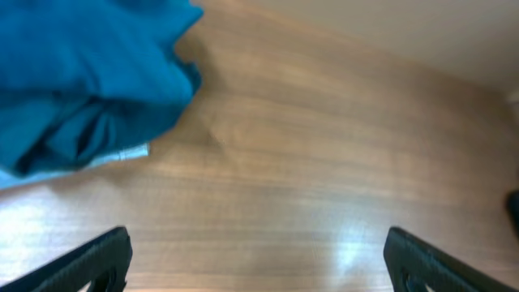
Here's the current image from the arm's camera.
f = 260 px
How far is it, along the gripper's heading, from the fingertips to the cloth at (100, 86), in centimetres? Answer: 17.1 centimetres.
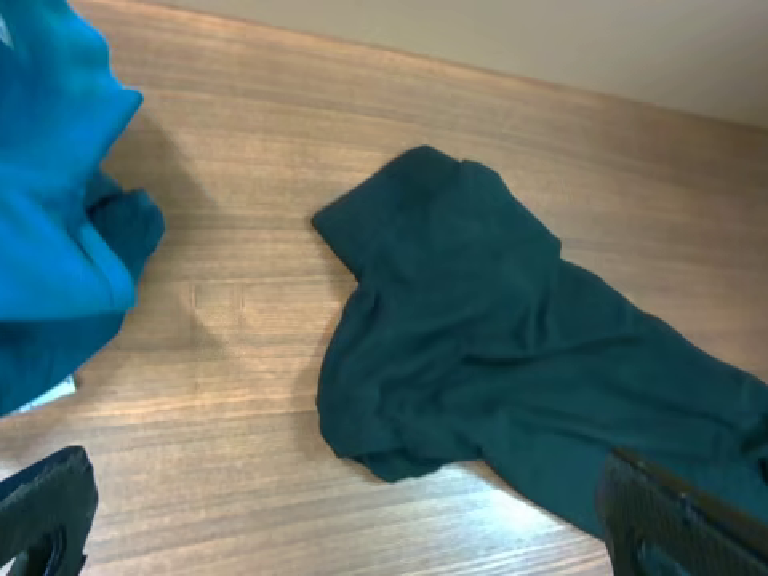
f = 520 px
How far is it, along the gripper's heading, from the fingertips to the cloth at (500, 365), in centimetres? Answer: 32.4 centimetres.
